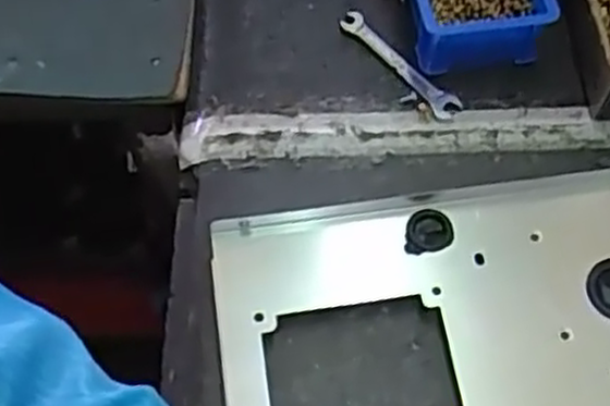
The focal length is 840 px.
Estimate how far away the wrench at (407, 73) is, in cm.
63.1
